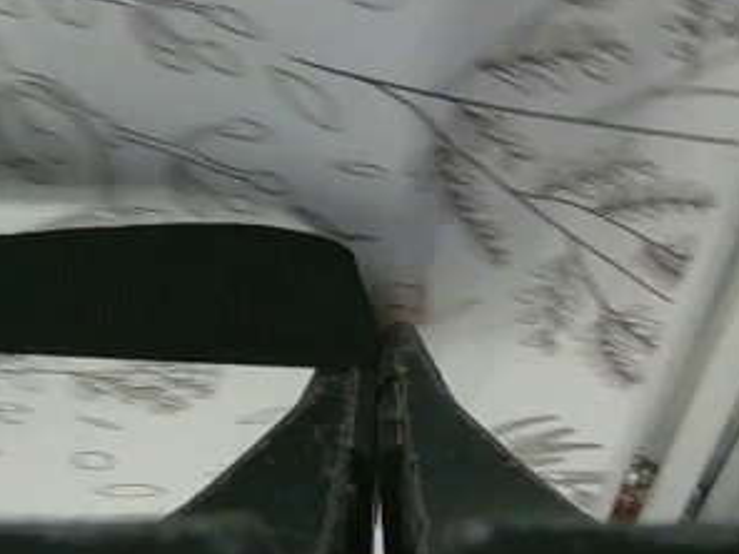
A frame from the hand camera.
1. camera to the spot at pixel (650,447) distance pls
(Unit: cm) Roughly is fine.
19 centimeters.
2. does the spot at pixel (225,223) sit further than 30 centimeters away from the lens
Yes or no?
No.
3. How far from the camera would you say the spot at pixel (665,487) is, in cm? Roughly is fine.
20 centimeters.
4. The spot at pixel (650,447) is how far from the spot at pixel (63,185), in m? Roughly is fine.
0.12 meters.
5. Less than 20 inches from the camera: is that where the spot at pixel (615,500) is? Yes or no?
Yes.
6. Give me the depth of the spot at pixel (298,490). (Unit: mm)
85 millimeters.
